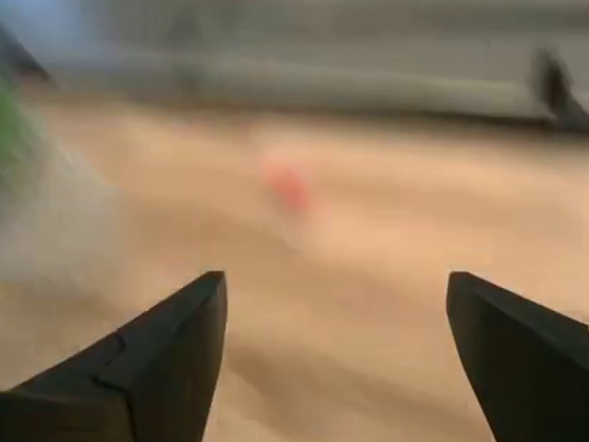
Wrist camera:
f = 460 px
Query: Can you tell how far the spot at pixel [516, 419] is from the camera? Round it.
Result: roughly 8 cm
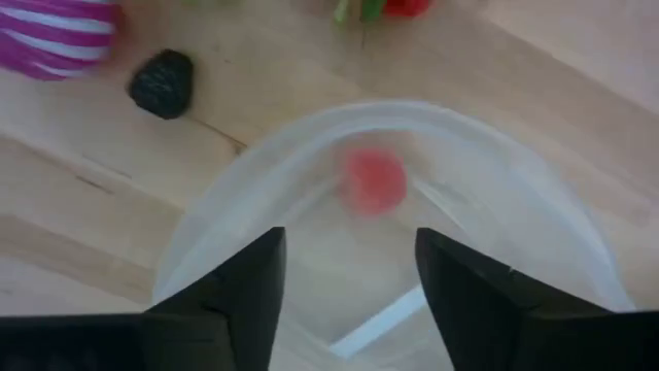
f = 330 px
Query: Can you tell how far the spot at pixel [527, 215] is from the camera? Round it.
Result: roughly 16 cm
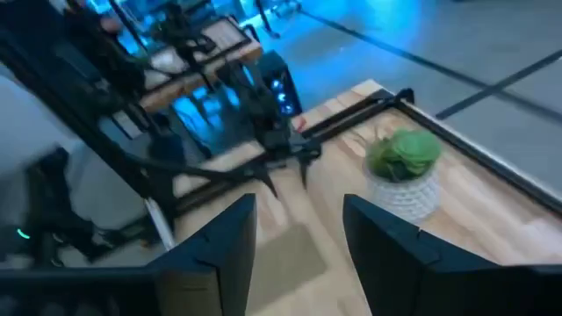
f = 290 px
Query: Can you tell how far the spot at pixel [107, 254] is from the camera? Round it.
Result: roughly 82 cm
